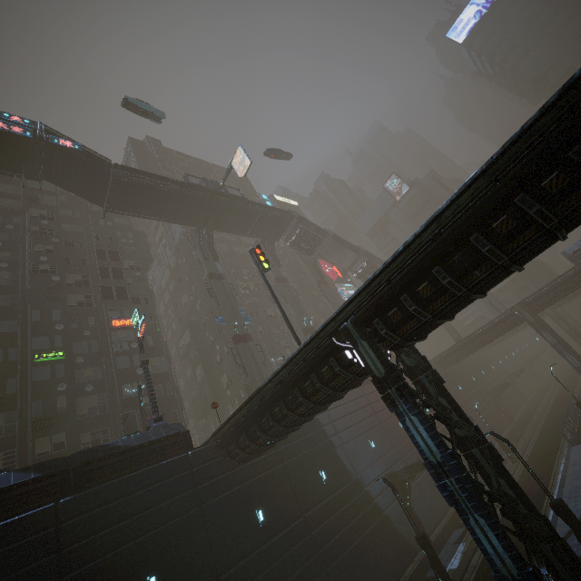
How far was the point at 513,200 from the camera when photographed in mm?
7766

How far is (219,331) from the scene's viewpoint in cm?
3800

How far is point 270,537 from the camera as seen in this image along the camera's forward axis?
664 inches

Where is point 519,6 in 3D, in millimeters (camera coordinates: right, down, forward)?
(44434, -54993, 56312)

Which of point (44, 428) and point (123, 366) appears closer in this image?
point (44, 428)

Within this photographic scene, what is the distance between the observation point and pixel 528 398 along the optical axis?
53.3m

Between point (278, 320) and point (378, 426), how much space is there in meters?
23.6

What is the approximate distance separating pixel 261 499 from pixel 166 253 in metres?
44.1

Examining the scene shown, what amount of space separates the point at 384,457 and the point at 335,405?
5906 millimetres

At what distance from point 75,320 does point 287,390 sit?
90.3 ft

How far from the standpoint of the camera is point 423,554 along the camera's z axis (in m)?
20.4

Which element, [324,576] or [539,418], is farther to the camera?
[539,418]

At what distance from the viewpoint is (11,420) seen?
22500 mm

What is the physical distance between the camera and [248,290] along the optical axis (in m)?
48.1

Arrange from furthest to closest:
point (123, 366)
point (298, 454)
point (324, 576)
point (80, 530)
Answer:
point (123, 366), point (298, 454), point (324, 576), point (80, 530)

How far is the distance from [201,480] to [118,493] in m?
4.19

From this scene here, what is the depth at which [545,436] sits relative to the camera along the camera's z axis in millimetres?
29656

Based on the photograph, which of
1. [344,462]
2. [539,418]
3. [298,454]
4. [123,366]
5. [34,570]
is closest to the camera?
[34,570]

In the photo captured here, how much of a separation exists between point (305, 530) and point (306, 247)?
36288 millimetres

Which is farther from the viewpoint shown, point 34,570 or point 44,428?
point 44,428

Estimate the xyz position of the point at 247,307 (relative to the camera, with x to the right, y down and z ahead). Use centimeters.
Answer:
(-671, 261, 4519)

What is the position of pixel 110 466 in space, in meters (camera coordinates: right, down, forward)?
(-9.50, 9.26, 15.31)

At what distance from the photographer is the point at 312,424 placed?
23.3 meters
